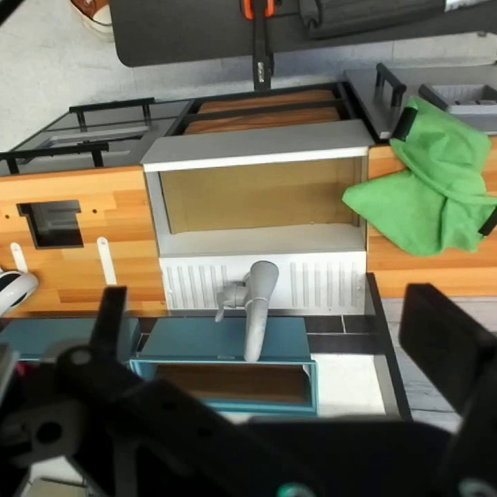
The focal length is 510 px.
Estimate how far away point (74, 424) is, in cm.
11.3
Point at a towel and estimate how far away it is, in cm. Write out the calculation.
Pixel: (452, 179)
Opposite edges: (395, 245), (476, 130)
Apparent size = sqrt((476 - 395)^2 + (245 - 130)^2) = 141 px
Actual size: about 18.7 cm
Distance = focal length * actual size / apparent size = 510 * 18.7 / 141 = 67.6 cm
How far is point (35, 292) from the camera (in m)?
0.97
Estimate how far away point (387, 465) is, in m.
0.09
